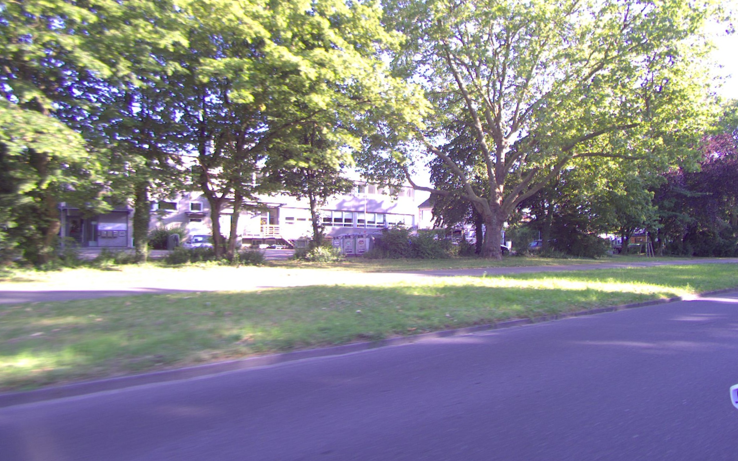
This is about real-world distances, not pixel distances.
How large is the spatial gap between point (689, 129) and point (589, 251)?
13524 millimetres

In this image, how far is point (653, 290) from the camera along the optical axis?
33.7 ft

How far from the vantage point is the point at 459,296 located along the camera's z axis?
8.64 metres

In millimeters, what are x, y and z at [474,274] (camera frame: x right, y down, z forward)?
(3611, 1435, 13111)

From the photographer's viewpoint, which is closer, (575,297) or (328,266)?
(575,297)

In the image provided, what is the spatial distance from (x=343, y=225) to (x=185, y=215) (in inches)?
624

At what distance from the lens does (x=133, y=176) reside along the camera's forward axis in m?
13.8

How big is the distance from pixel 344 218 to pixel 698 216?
126ft

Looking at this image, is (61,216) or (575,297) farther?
(61,216)

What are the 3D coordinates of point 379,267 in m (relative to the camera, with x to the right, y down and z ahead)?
(0.42, 1.43, 15.50)

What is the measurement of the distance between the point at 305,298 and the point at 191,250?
11.9 meters

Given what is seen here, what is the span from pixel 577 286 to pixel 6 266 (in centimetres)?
1732

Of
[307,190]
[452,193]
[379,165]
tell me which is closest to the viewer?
[307,190]

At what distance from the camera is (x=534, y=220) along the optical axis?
99.3ft

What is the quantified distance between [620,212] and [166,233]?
1463 inches

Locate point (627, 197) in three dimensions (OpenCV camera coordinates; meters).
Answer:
(16.60, -2.01, 24.54)

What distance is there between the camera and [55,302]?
22.2 feet

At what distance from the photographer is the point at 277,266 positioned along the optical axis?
633 inches

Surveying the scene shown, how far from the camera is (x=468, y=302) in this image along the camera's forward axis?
7824 millimetres

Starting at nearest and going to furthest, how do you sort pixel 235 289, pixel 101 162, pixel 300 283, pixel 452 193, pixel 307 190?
pixel 235 289 → pixel 300 283 → pixel 101 162 → pixel 307 190 → pixel 452 193

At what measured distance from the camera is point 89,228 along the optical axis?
1210 inches

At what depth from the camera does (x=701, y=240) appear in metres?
43.9

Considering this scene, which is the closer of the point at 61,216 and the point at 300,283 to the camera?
the point at 300,283
